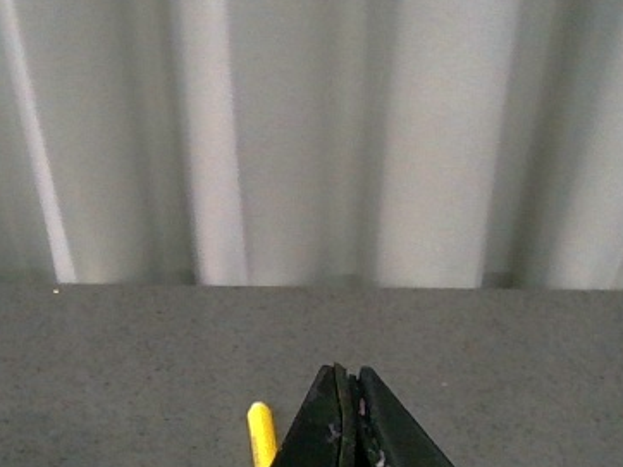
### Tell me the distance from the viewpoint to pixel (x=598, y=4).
The depth is 51.9 centimeters.

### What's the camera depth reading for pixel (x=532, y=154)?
The camera is 60.0 centimeters from pixel (x=532, y=154).

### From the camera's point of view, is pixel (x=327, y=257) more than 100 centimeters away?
no

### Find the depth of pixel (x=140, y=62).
It's 54.1 centimeters away.

